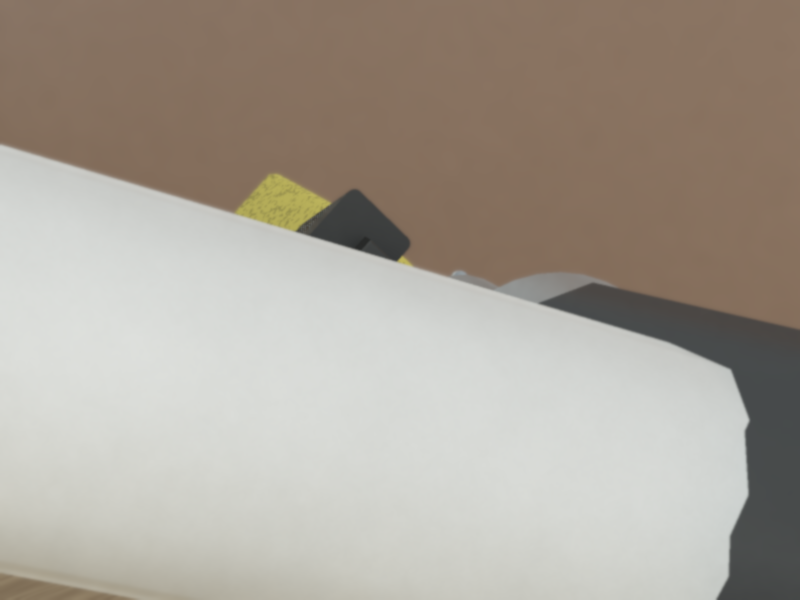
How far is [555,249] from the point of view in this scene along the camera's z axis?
3308mm

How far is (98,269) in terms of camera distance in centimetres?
35.3

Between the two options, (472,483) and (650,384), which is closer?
(472,483)

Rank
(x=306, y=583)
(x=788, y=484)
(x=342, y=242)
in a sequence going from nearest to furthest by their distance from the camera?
(x=306, y=583), (x=788, y=484), (x=342, y=242)

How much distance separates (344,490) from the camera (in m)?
0.37

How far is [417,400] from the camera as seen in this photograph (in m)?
0.38

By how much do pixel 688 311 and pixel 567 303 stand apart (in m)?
0.03

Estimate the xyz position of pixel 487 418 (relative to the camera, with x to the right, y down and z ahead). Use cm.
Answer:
(1.6, 2.1, 38.7)

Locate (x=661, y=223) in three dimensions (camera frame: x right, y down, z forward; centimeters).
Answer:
(37.6, -11.0, 311.9)

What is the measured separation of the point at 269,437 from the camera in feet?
1.20

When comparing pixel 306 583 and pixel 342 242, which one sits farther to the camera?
pixel 342 242

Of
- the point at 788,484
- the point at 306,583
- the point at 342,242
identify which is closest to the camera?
the point at 306,583

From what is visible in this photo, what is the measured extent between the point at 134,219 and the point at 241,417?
0.04 metres

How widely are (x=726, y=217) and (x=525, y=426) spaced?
266.5 centimetres

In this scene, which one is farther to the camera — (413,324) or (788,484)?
(788,484)

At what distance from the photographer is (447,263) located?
3.52 m

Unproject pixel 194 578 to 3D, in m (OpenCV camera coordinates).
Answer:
(-0.036, 0.048, 0.376)

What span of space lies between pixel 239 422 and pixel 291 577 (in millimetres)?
34

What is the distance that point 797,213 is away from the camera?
2914mm

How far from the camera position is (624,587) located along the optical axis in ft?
1.33

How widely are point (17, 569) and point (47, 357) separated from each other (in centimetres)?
4.8

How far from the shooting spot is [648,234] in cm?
314.4

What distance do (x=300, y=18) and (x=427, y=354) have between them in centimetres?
338.3
